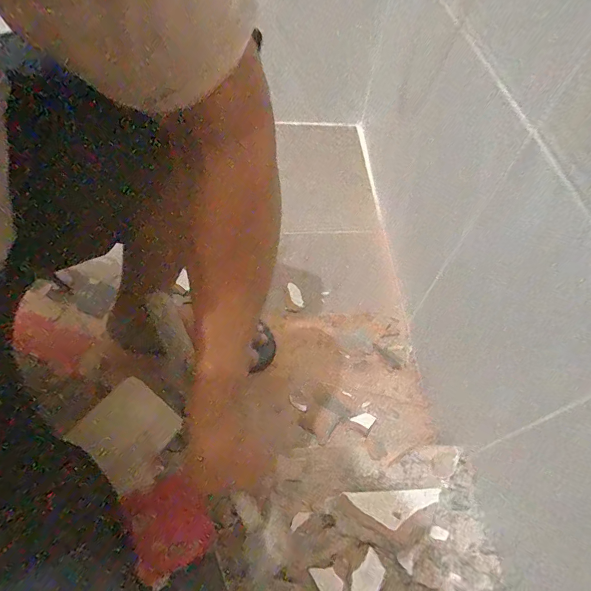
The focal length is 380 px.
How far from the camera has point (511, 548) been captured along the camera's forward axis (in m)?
0.46

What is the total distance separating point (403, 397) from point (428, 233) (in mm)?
317

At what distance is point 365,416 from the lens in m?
0.62

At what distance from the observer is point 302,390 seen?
0.64 m

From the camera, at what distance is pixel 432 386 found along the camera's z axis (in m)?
0.66

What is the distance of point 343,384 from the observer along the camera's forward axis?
644 mm

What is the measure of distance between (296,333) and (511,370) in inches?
14.28

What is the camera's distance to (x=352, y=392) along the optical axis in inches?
25.16

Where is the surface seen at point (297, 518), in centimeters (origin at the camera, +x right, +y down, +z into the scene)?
(0.3, 26.8, 45.6)

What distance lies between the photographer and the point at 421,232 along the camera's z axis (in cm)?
75.2

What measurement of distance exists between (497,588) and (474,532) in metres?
0.06

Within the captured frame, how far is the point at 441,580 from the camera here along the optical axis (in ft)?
1.44

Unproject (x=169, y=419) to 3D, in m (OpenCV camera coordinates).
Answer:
(-0.162, 0.161, 0.490)

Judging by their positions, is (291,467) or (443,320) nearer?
(291,467)

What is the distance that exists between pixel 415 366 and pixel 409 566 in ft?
1.04

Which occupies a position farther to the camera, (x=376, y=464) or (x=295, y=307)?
(x=295, y=307)

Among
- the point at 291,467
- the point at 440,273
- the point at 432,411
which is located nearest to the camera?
the point at 291,467

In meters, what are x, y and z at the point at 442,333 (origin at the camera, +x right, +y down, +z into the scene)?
(0.266, 0.068, 0.686)

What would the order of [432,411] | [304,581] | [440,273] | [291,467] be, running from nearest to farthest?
[304,581] → [291,467] → [432,411] → [440,273]

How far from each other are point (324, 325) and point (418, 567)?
0.39 m

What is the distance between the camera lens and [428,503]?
45.7 centimetres

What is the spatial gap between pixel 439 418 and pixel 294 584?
0.34 metres

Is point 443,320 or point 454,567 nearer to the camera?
point 454,567
